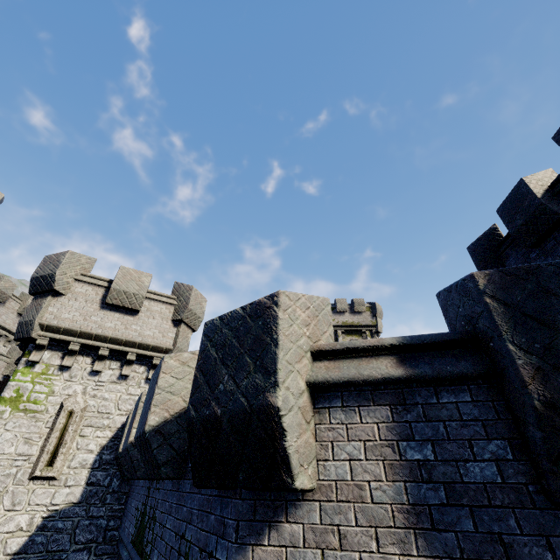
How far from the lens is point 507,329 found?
7.97 ft

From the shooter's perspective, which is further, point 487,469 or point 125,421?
point 125,421

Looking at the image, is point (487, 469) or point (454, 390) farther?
point (454, 390)

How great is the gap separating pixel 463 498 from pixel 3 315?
111 ft

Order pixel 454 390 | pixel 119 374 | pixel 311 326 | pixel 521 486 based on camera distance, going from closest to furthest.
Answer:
pixel 521 486
pixel 454 390
pixel 311 326
pixel 119 374

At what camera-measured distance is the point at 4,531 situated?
785cm

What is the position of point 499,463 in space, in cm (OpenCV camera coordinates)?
(178, 149, 228)

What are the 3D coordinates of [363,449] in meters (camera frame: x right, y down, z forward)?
(0.77, 1.55, 2.57)

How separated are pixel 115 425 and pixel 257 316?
10311 millimetres

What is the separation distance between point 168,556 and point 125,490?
24.7 ft

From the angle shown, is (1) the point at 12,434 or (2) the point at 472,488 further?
(1) the point at 12,434

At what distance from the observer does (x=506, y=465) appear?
2.26 metres

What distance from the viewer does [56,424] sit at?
9.38 meters

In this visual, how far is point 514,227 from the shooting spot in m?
8.98

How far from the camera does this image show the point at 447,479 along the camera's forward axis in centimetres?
230

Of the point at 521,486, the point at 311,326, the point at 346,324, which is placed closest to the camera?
the point at 521,486

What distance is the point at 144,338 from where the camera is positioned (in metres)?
11.8

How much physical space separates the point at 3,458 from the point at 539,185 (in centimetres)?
1828

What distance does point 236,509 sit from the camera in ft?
8.39

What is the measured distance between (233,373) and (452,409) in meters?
2.15

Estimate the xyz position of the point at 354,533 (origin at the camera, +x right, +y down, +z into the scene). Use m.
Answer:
(0.60, 2.05, 2.26)

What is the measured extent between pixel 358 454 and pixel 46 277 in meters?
13.1

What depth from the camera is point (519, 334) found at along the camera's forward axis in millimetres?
2379
